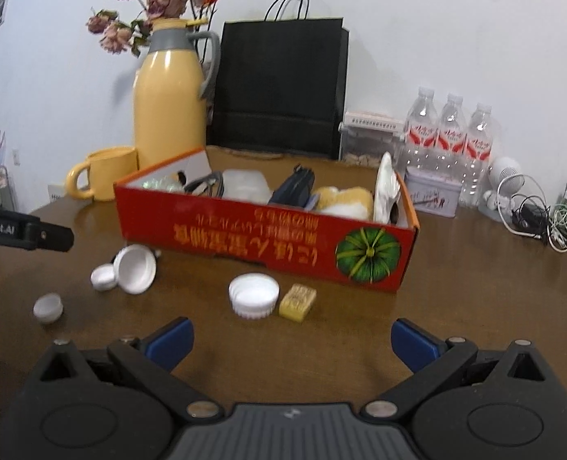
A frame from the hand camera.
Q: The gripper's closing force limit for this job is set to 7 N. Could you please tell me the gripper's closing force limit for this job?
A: 7 N
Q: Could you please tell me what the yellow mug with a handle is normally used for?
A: Holding drinks
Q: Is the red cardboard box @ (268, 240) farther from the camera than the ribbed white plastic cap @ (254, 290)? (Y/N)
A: Y
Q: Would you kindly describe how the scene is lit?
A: The scene is lit fairly evenly, with a bright, pale wall behind the table.
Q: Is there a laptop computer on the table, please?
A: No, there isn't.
